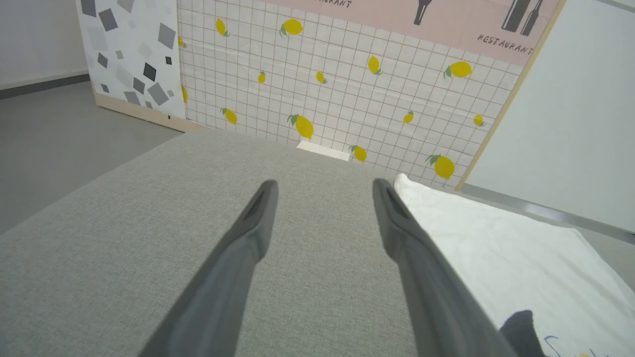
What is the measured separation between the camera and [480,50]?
769 mm

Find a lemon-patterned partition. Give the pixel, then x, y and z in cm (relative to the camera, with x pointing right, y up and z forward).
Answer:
(347,89), at (12.0, 31.1, 93.1)

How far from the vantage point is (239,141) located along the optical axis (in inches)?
20.24

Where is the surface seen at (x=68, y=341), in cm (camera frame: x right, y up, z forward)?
(-20.0, -13.9, 18.3)

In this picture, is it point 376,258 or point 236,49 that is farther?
point 236,49

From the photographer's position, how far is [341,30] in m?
0.839

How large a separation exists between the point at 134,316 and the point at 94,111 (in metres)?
1.545

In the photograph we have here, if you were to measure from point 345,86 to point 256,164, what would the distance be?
614 mm

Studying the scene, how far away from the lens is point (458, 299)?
0.228 ft

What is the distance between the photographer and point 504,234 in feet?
1.305

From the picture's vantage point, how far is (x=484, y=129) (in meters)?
0.880

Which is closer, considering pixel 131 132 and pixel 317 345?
pixel 317 345

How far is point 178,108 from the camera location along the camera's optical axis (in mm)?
1158

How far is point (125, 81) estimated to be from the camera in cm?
115.1

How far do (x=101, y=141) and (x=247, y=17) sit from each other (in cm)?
84.4

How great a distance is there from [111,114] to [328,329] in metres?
1.591

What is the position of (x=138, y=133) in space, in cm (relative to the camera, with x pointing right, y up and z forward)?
(-85.7, 18.2, 117.2)

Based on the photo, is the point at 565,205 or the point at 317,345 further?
the point at 565,205
